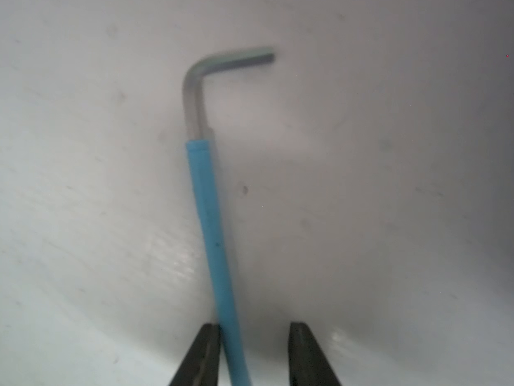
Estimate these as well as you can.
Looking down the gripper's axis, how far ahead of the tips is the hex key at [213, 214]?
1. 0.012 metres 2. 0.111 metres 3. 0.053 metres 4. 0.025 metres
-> 1
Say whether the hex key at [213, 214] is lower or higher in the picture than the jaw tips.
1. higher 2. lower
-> 1
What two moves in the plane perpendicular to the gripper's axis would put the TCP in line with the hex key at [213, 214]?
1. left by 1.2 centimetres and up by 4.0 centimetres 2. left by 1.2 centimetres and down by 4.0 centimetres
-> 1
